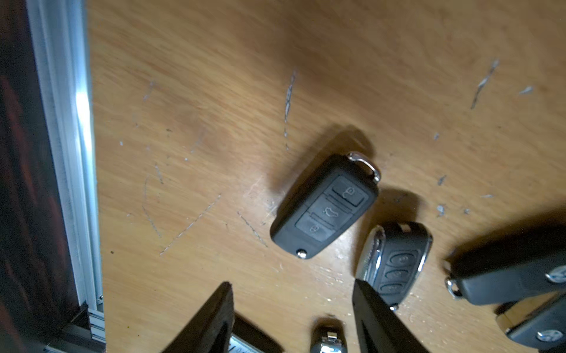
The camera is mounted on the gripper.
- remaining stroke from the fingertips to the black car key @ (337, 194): 2.4 cm
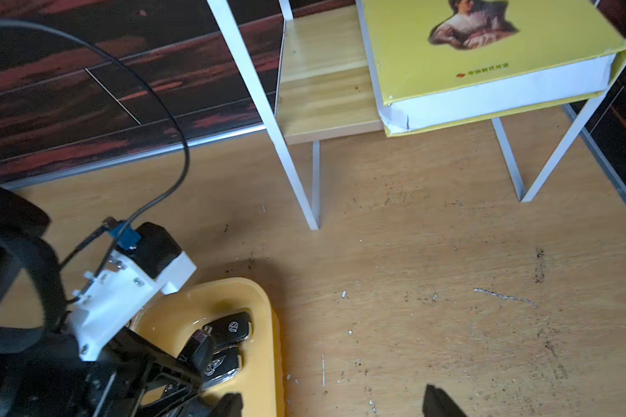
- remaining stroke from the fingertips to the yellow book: 20.0 cm
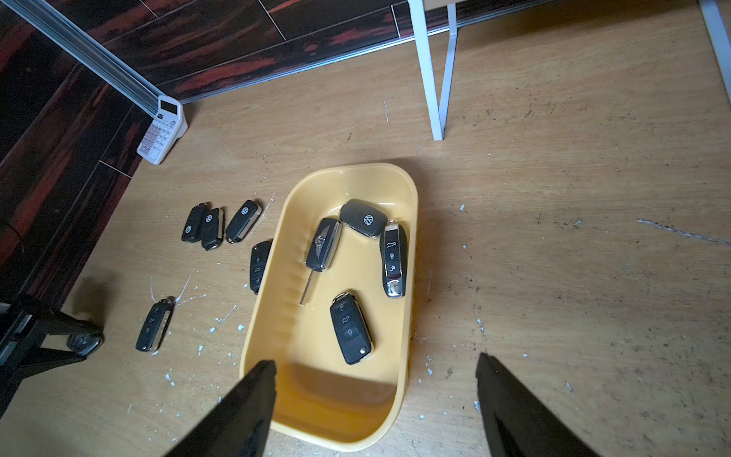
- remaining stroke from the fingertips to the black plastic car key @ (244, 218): 30.4 cm
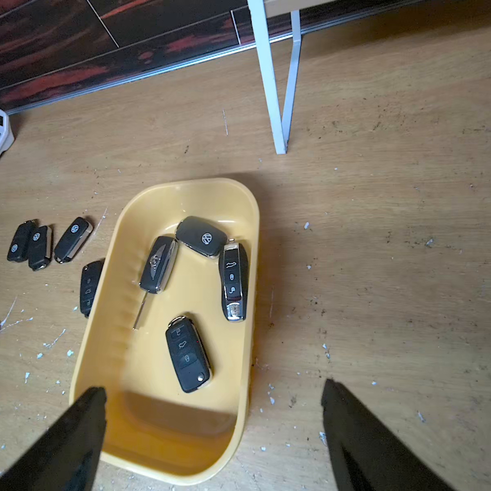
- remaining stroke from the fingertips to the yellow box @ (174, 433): 9.8 cm
